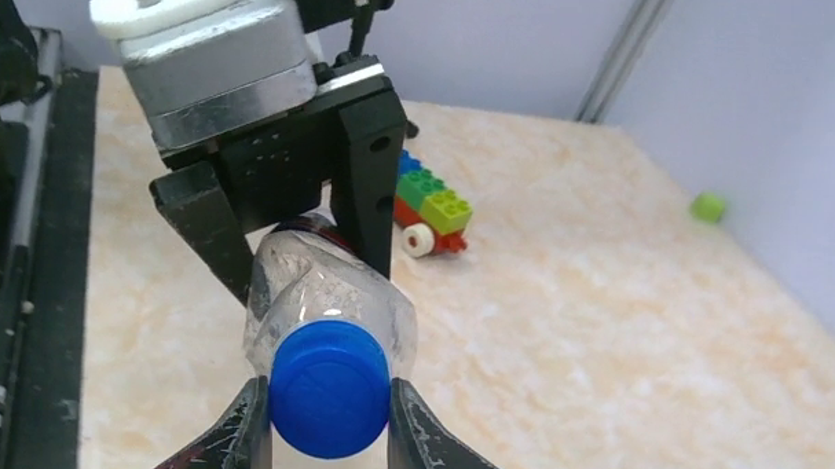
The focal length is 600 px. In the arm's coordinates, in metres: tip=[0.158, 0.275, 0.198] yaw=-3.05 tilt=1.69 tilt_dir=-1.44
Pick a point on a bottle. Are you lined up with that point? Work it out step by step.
Bottle: pixel (361, 355)
Going straight down, the gripper lands at: (335, 396)
Offset right in the picture ≈ 0.002 m
Offset up in the picture ≈ 0.000 m
Picture right, in the arm's axes = (cos(yaw), sin(yaw)) = (cos(-3.05), sin(-3.05)) = (-0.996, -0.091)
Picture up, in the arm's axes = (-sin(yaw), cos(yaw)) = (0.091, -0.996)
Move = offset right · picture right + offset up · picture up = 0.002 · (-0.996, -0.091) + 0.000 · (0.091, -0.996) = (-0.002, 0.000) m
Goal = tip + move = (0.158, 0.275) + (-0.002, 0.000) = (0.156, 0.275) m
Distance to move = √((-0.002)² + 0.000²) = 0.002 m
Lined up (within 0.02 m)? 0.002 < 0.02, so yes
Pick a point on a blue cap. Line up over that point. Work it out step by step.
Blue cap: pixel (328, 373)
Going straight down, the gripper lands at: (335, 396)
Offset right in the picture ≈ -0.005 m
Offset up in the picture ≈ -0.003 m
Picture right, in the arm's axes = (cos(yaw), sin(yaw)) = (cos(-3.05), sin(-3.05)) = (-0.996, -0.091)
Picture up, in the arm's axes = (-sin(yaw), cos(yaw)) = (0.091, -0.996)
Move = offset right · picture right + offset up · picture up = -0.005 · (-0.996, -0.091) + (-0.003) · (0.091, -0.996) = (0.005, 0.003) m
Goal = tip + move = (0.158, 0.275) + (0.005, 0.003) = (0.163, 0.278) m
Distance to move = √(0.005² + 0.003²) = 0.006 m
Lined up already (within 0.02 m)? 0.006 < 0.02, so yes
